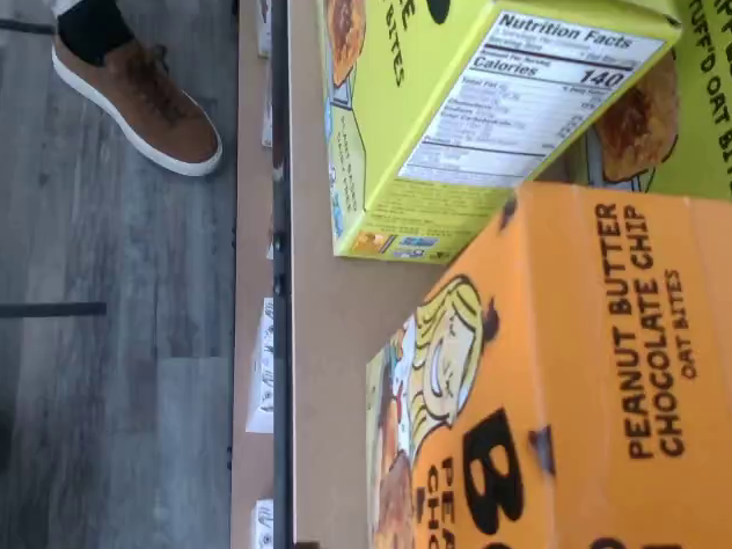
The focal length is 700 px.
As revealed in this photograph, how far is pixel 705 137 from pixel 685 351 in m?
0.136

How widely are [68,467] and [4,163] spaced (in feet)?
1.473

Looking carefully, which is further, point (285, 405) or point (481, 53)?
point (285, 405)

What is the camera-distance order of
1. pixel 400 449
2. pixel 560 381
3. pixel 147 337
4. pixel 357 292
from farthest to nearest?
pixel 147 337, pixel 357 292, pixel 400 449, pixel 560 381

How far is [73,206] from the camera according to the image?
1024 millimetres

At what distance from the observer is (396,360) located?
215 mm

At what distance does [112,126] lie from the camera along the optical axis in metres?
1.084

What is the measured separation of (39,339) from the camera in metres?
0.947

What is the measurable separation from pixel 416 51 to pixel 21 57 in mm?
1091

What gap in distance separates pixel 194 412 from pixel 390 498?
793 millimetres

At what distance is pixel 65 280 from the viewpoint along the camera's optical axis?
982 millimetres

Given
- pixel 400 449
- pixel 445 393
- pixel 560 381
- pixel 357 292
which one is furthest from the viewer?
pixel 357 292

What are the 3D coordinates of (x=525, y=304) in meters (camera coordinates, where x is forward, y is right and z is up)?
(0.122, 0.028, -0.005)

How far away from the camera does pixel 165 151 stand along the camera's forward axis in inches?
40.72

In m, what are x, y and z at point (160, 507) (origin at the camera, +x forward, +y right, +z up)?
(0.902, -0.264, -0.300)

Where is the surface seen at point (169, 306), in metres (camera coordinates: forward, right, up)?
(0.999, -0.279, -0.045)

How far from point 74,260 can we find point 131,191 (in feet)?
0.431

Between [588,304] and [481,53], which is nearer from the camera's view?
[588,304]

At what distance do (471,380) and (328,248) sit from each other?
0.481ft

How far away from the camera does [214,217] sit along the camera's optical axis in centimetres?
106.4

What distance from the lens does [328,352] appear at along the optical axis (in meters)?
0.267

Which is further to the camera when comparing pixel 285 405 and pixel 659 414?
pixel 285 405

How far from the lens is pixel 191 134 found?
40.84 inches
